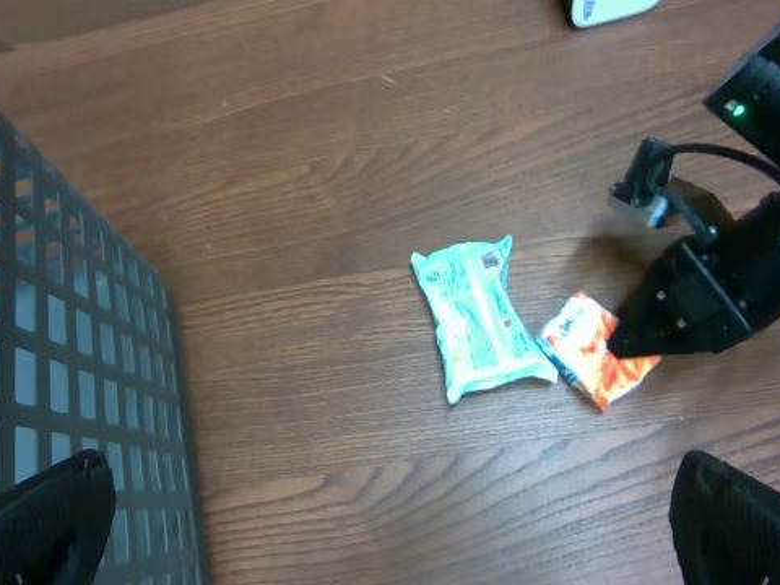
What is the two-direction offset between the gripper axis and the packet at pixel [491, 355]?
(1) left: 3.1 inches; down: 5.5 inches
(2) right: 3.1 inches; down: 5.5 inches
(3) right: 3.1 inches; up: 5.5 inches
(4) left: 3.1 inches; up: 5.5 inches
2
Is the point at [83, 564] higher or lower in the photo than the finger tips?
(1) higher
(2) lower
2
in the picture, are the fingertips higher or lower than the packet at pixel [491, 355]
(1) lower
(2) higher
1
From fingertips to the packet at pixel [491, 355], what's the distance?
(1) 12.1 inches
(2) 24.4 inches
1
